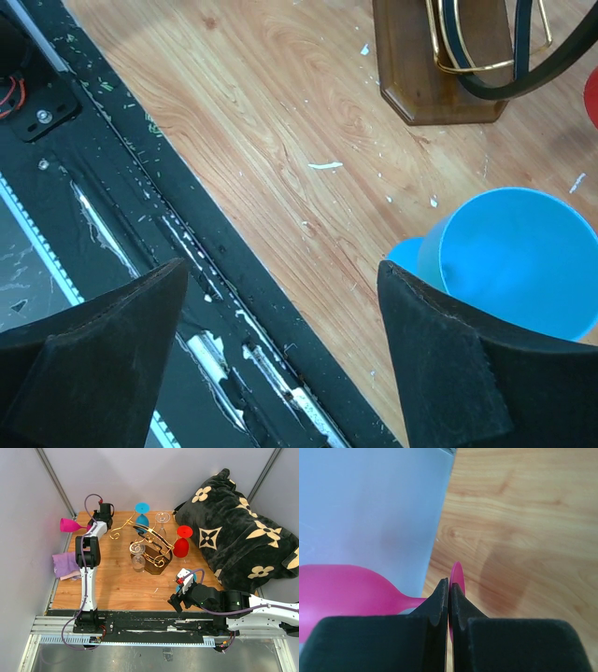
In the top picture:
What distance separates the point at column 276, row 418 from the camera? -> 325mm
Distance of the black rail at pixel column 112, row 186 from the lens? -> 369mm
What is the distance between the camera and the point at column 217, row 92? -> 386mm
